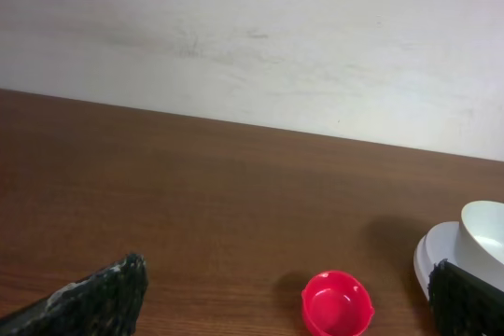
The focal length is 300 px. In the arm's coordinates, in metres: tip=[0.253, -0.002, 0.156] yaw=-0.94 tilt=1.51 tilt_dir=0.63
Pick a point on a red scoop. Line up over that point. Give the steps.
Red scoop: pixel (337, 308)
Where the gripper would land: below the picture
Offset right in the picture ~ 0.066 m
Offset up in the picture ~ 0.112 m
Picture right, in the arm's axes = (cos(yaw), sin(yaw)) = (cos(-0.94), sin(-0.94)) = (0.590, -0.808)
Picture up, in the arm's axes = (-sin(yaw), cos(yaw)) = (0.808, 0.590)
Move = offset right * picture right + offset up * picture up = 0.066 * (0.590, -0.808) + 0.112 * (0.808, 0.590) = (0.129, 0.013) m
New position = tip + move = (0.253, -0.002) + (0.129, 0.013) = (0.382, 0.011) m
Distance to move = sqrt(0.129**2 + 0.013**2) = 0.130 m
Lined up before the move (within 0.02 m)? 0.130 >= 0.02, so no
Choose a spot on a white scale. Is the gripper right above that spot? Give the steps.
White scale: pixel (435, 250)
Where the gripper would land: below the picture
Offset right in the picture ~ 0.173 m
Offset up in the picture ~ 0.172 m
Picture right, in the arm's axes = (cos(yaw), sin(yaw)) = (cos(-0.94), sin(-0.94)) = (0.590, -0.808)
Picture up, in the arm's axes = (-sin(yaw), cos(yaw)) = (0.808, 0.590)
Move = offset right * picture right + offset up * picture up = 0.173 * (0.590, -0.808) + 0.172 * (0.808, 0.590) = (0.241, -0.038) m
New position = tip + move = (0.253, -0.002) + (0.241, -0.038) = (0.494, -0.040) m
Distance to move = sqrt(0.241**2 + (-0.038)**2) = 0.244 m
Lined up (within 0.02 m)? 0.244 >= 0.02, so no
